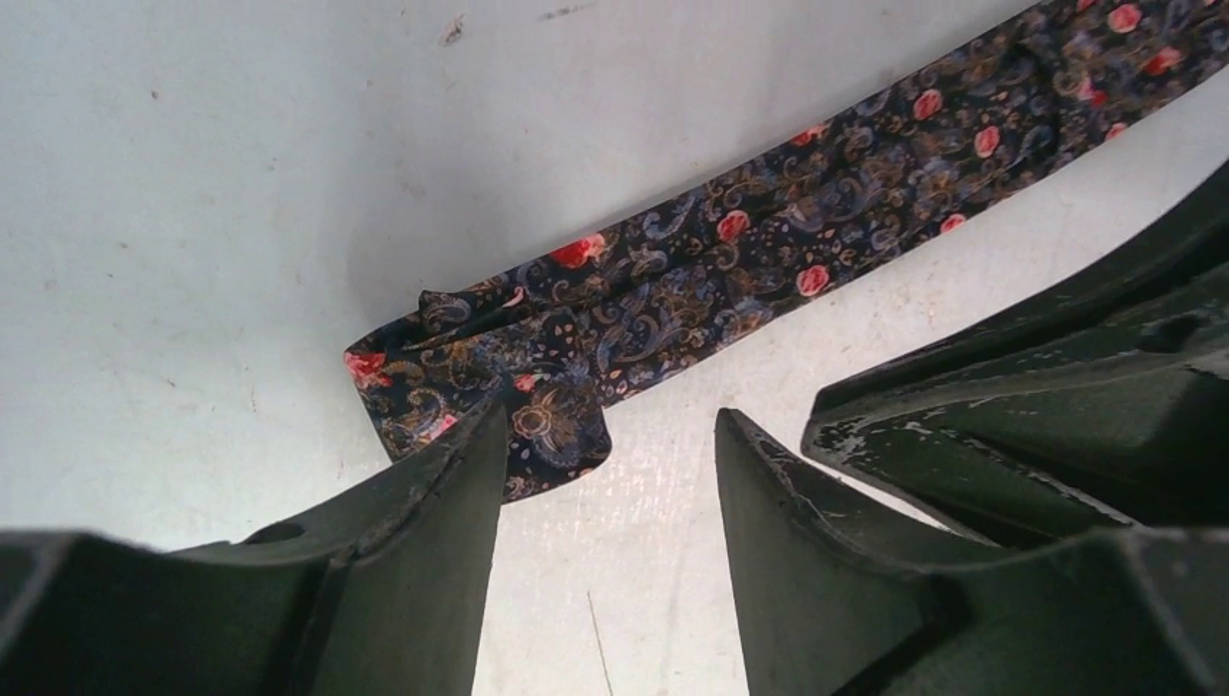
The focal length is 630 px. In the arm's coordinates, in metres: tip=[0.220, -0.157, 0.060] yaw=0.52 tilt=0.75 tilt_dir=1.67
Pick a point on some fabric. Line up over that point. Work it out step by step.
Fabric: pixel (574, 329)
Where the gripper would land: (587, 404)
Offset right in the picture ≈ -0.002 m
Offset up in the picture ≈ 0.019 m
Picture right, in the arm's axes = (cos(yaw), sin(yaw)) = (cos(0.52), sin(0.52)) = (0.868, 0.497)
Picture up, in the arm's axes = (-sin(yaw), cos(yaw)) = (-0.497, 0.868)
Move = offset right × picture right + offset up × picture up = -0.002 × (0.868, 0.497) + 0.019 × (-0.497, 0.868) = (-0.011, 0.015) m
Target = tip + move = (0.220, -0.157) + (-0.011, 0.015) = (0.209, -0.142) m
Distance to move = √((-0.011)² + 0.015²) = 0.019 m
Lined up already (within 0.02 m)? 0.019 < 0.02, so yes
